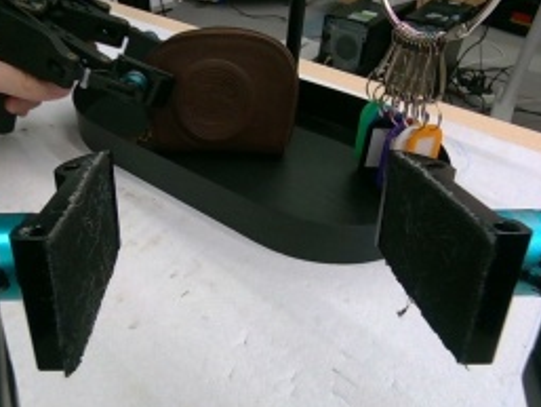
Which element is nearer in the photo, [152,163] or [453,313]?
[453,313]

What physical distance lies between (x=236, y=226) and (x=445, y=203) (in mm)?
195

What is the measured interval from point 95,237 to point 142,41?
256 mm

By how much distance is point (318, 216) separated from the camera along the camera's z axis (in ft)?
0.97

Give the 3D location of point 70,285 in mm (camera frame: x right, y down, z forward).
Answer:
(-36, 15, 79)

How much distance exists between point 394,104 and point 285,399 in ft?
0.59

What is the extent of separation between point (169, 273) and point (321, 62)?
1535 mm

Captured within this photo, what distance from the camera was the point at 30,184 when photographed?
0.987 ft

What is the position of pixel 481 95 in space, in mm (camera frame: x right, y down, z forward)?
(821, -423, 1921)

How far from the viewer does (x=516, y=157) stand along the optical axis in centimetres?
37.0

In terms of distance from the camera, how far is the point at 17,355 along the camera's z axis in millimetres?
202

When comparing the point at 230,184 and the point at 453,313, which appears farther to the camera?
the point at 230,184

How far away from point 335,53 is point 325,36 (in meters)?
0.07

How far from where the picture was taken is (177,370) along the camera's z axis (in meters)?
0.21

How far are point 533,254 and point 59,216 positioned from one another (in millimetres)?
83

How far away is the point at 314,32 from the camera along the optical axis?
2289mm

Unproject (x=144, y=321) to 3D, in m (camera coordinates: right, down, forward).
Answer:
(-0.064, 0.060, 0.225)

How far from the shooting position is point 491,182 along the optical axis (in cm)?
34.3

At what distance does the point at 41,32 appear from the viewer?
0.810 feet

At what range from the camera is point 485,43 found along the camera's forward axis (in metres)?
2.46

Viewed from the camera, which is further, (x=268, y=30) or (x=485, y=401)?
(x=268, y=30)

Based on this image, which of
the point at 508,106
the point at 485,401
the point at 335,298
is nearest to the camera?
the point at 485,401

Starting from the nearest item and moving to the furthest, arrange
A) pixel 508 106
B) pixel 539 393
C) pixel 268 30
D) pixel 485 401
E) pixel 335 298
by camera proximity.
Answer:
pixel 539 393 → pixel 485 401 → pixel 335 298 → pixel 508 106 → pixel 268 30
